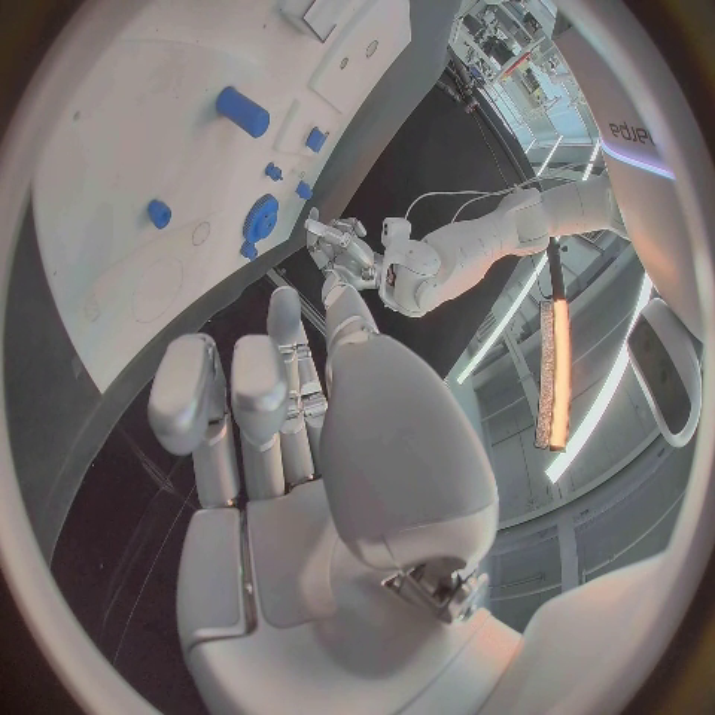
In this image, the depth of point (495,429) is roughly 2.848 meters.
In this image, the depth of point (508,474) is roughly 2.290 meters.
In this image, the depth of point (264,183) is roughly 0.210 meters.
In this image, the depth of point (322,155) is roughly 0.281 meters.
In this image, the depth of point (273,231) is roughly 0.335 meters.
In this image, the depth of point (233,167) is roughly 0.142 meters.
